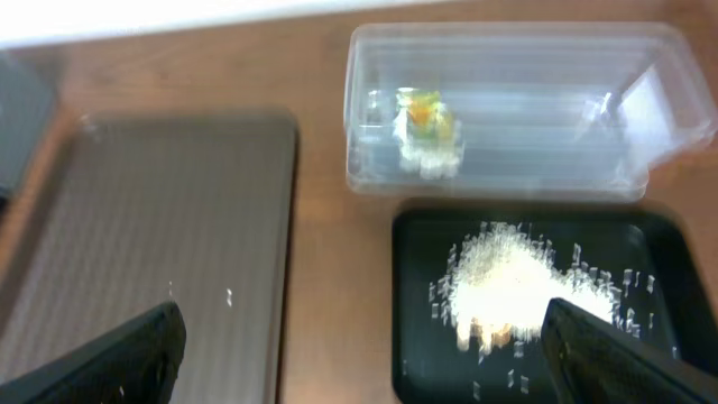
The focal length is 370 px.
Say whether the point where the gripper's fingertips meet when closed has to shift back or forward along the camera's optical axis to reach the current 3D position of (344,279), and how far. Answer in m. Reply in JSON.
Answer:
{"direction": "forward", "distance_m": 0.275}

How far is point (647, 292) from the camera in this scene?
1.120 feet

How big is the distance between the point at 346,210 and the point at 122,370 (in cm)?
33.0

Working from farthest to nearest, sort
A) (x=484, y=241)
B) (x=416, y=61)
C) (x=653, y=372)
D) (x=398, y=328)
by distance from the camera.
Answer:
(x=416, y=61) > (x=484, y=241) > (x=398, y=328) > (x=653, y=372)

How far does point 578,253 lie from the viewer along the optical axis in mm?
360

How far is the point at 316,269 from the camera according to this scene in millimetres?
375

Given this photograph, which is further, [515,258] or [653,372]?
[515,258]

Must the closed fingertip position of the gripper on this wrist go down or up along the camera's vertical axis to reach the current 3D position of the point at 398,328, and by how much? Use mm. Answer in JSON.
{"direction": "down", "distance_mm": 86}

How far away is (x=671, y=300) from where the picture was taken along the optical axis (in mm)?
330

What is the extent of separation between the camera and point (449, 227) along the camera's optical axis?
0.381m

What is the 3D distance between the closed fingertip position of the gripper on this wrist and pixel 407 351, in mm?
267

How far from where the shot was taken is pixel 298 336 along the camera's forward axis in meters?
0.349

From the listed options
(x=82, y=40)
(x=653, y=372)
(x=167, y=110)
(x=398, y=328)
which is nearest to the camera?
(x=653, y=372)

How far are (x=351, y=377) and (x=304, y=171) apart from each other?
223 mm

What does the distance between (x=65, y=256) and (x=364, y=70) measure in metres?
0.388

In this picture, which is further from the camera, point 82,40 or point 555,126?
point 82,40

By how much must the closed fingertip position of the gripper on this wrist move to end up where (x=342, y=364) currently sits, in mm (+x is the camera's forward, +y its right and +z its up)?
(242, -12, -117)

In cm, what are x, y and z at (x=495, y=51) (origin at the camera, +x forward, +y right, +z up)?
(37.6, 14.5, 15.5)

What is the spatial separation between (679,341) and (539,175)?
0.626 feet

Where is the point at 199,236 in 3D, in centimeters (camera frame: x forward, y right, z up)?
(39.6, -17.1, -3.9)

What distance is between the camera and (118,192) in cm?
42.6

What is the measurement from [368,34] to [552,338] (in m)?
0.491

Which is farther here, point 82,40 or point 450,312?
point 82,40

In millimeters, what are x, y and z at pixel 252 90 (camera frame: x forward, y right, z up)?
(474, -134, 144)

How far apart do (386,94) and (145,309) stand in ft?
1.158

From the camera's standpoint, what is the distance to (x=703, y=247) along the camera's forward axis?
13.84 inches

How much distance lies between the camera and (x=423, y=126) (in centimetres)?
37.6
